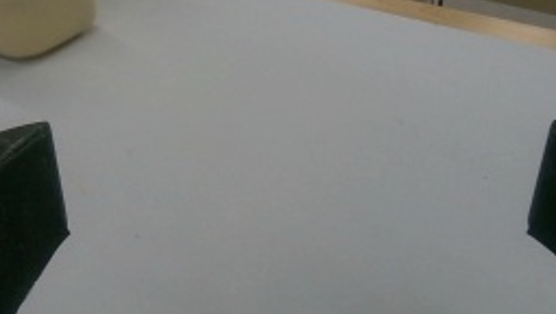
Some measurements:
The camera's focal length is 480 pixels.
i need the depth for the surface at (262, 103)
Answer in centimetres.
Estimated at 29.3 centimeters.
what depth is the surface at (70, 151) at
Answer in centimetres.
That's 24.8 centimeters.
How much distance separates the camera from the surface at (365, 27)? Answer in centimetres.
39.3 centimeters from the camera.
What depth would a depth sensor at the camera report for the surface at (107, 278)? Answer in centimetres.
Its depth is about 18.9 centimeters.
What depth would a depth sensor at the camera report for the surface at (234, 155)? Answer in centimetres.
I'd say 25.3 centimeters.
